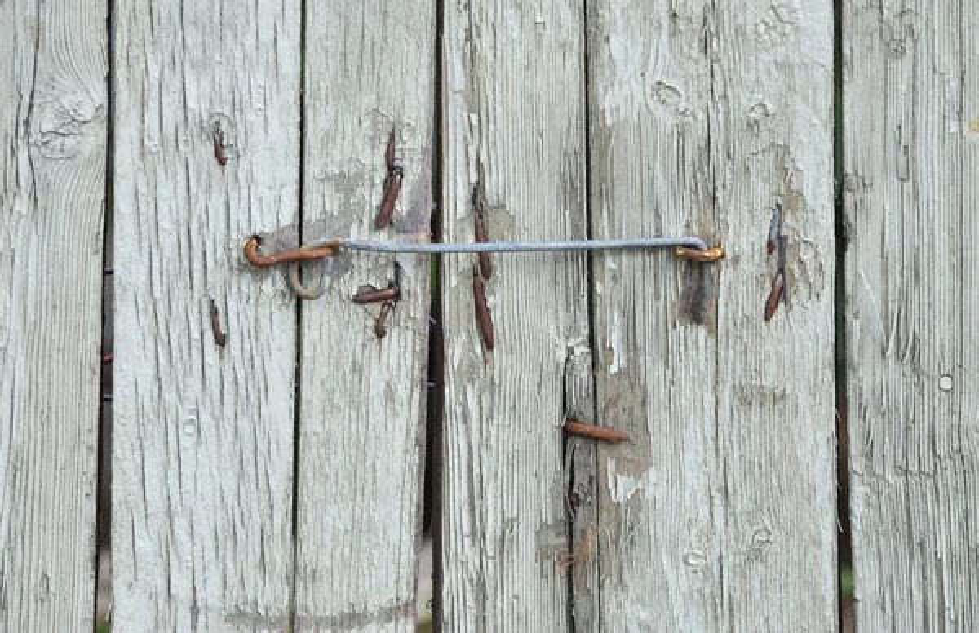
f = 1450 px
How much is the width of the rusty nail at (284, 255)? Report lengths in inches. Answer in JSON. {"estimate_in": 0.2}
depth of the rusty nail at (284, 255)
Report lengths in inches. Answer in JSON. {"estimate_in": 33.2}
